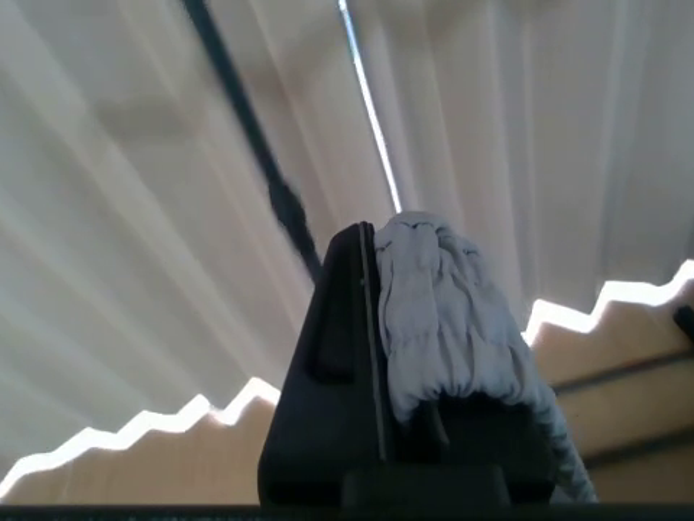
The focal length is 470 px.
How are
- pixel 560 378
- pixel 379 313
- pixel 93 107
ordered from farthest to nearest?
pixel 560 378, pixel 93 107, pixel 379 313

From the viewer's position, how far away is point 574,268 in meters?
1.05

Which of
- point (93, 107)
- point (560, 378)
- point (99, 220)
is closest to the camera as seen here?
point (93, 107)

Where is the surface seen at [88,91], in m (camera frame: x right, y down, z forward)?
(-0.358, -0.233, 0.651)

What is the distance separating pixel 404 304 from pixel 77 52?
706mm

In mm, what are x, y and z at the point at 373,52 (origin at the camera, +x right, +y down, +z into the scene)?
(36, -291, 665)

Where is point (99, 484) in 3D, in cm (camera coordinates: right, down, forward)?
(-66.5, 59.9, 126.2)

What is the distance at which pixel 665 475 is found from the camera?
3.037 feet

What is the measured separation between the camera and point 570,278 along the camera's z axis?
107.6cm

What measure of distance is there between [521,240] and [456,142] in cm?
27.4

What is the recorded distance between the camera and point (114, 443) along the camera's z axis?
4.348 feet

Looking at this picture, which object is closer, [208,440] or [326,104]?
[326,104]

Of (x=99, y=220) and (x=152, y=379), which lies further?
(x=152, y=379)

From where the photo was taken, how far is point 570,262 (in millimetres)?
1040

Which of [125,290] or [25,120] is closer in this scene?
[25,120]

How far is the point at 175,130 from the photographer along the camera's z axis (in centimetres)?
72.4

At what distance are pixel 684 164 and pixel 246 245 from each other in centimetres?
84.1

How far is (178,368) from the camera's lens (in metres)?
1.13

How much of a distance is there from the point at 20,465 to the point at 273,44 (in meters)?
1.41

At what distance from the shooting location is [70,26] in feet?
1.95

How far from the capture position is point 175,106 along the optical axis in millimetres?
695

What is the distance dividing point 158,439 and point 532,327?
1043 mm

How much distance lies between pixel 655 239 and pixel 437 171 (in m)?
0.56
